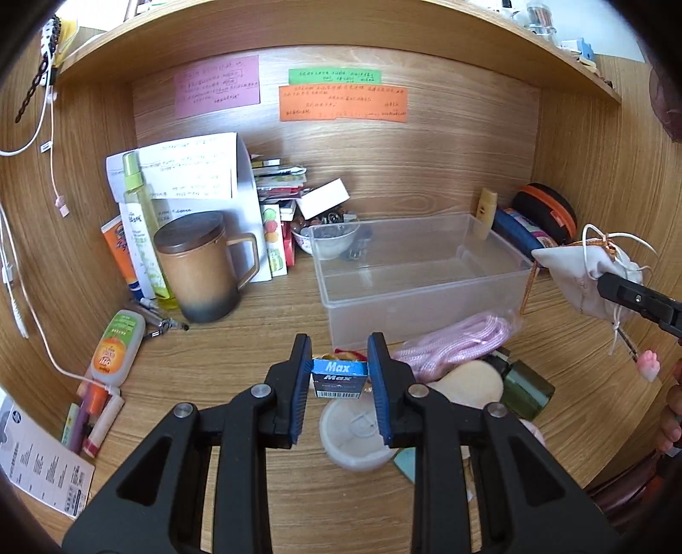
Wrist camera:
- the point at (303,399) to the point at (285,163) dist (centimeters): 39.2
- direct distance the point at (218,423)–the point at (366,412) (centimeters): 13.9
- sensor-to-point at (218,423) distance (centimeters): 6.5
